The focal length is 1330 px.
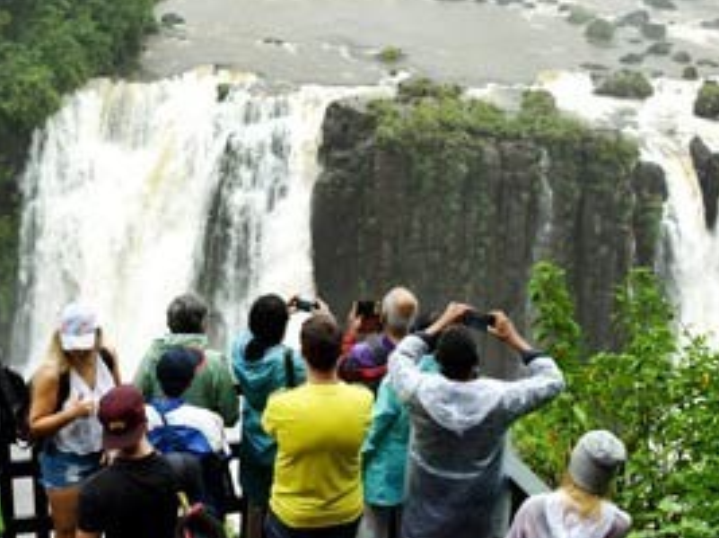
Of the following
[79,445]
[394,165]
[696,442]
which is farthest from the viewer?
[394,165]

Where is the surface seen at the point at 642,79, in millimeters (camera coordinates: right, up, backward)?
(4955, 3362, -23958)

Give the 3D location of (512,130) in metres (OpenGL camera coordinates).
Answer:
(2.43, 2.22, -21.52)

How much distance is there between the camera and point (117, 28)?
24.9m

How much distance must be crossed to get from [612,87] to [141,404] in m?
20.1

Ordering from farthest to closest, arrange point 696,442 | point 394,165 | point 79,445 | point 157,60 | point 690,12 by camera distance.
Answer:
point 690,12
point 157,60
point 394,165
point 696,442
point 79,445

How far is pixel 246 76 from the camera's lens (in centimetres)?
2314

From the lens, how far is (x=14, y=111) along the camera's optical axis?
2218 centimetres

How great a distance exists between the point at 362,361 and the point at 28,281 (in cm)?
1828

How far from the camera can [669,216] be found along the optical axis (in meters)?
21.3

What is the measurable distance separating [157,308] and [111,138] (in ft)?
10.2

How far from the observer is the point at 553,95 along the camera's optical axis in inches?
930

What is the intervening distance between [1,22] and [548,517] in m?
20.8

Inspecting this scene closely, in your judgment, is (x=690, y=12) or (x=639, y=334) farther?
(x=690, y=12)

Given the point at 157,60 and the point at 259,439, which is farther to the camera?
the point at 157,60

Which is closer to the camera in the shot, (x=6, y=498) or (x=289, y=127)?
(x=6, y=498)

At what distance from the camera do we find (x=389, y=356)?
5.90m

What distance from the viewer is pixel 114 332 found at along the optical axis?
2263 centimetres

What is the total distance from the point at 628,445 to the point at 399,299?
2241 mm

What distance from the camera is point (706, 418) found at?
6.97 m

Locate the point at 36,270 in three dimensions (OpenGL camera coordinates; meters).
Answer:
(-5.75, -0.04, -23.33)

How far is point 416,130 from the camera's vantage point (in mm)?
21388

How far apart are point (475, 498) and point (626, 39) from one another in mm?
23274
